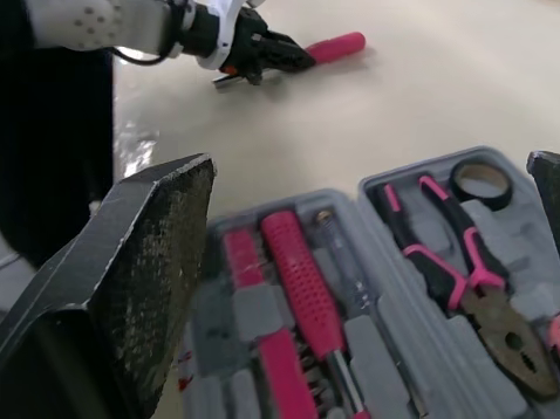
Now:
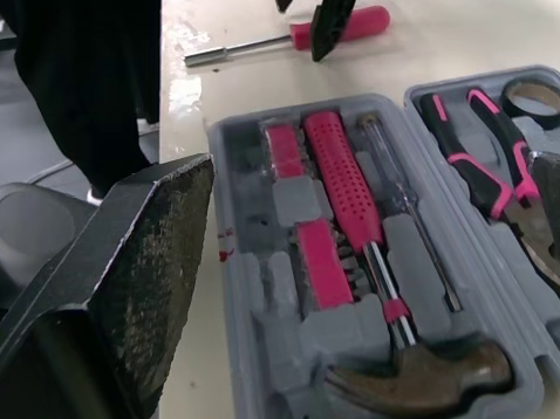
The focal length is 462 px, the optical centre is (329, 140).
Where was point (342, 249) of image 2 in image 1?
[305, 360]
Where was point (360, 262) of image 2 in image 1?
[324, 373]
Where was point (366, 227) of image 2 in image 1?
[328, 333]
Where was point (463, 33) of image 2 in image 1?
[409, 115]
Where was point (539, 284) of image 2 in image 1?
[500, 380]
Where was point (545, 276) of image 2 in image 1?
[505, 369]
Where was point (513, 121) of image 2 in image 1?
[462, 205]
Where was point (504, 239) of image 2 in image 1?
[462, 333]
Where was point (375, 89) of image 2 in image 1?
[329, 180]
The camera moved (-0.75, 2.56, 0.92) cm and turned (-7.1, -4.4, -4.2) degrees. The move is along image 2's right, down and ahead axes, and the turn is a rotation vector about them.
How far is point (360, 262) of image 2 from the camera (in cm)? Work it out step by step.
Same point in image 1: (324, 373)
Lens distortion: small
Corrected for the turn = (324, 373) rotated by (7.1, 4.4, 4.2) degrees = (345, 306)
Disparity in y = 306 - 262 = 44 px
Pixels from centre = 306 - 140 = 166 px
Depth = (focal length * move down - pixels from centre * move ahead) / disparity = (462 * 2.56 - 166 * 0.92) / 44 = (1182.72 - 152.72) / 44 = 1030 / 44 = 23.4 cm
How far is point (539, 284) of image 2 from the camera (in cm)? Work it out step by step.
Same point in image 1: (500, 380)
Lens distortion: small
Corrected for the turn = (500, 380) rotated by (7.1, 4.4, 4.2) degrees = (515, 330)
Disparity in y = 330 - 284 = 46 px
Pixels from centre = 330 - 140 = 190 px
Depth = (focal length * move down - pixels from centre * move ahead) / disparity = (462 * 2.56 - 190 * 0.92) / 46 = (1182.72 - 174.8) / 46 = 1007.92 / 46 = 21.9 cm
